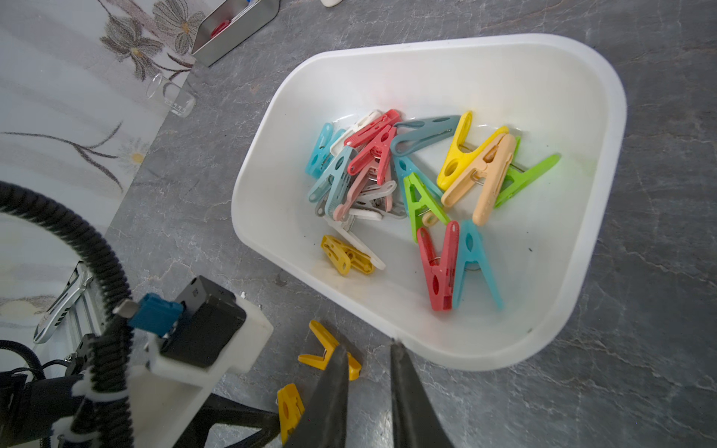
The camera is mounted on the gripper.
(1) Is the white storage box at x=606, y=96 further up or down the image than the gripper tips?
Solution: Up
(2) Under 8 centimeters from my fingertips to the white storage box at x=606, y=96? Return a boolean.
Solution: False
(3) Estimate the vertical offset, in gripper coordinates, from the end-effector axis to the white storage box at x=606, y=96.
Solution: Up by 8.2 centimeters
